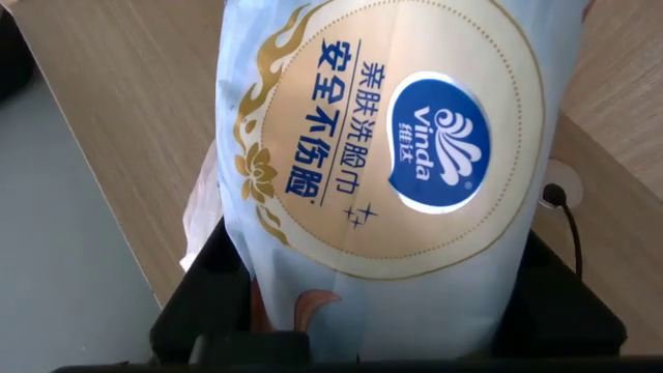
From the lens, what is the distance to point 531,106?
64mm

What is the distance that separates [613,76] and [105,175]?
0.536 metres

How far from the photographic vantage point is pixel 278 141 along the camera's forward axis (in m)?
0.070

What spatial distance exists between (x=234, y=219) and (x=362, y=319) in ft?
0.119

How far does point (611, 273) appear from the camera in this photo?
360mm

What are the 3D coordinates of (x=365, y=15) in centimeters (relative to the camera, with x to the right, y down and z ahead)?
(0.7, -3.3, 6.5)

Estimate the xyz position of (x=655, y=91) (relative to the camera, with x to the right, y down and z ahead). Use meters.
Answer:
(0.297, -0.085, 0.306)

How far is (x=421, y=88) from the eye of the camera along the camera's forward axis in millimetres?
65

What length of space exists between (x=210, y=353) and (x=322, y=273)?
2.6 cm

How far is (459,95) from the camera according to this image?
64mm

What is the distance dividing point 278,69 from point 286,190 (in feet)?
0.081

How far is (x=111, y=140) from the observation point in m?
0.390

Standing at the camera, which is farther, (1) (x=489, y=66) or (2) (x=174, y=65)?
(2) (x=174, y=65)

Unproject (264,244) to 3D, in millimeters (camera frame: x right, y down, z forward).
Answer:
(-14, 13, 73)

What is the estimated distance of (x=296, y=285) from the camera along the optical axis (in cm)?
7.3

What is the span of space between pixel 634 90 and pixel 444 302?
0.381 meters

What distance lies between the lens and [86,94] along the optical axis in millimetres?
412

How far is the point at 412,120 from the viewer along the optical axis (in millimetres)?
66

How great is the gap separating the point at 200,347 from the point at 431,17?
7.6 centimetres

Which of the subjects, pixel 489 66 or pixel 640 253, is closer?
pixel 489 66
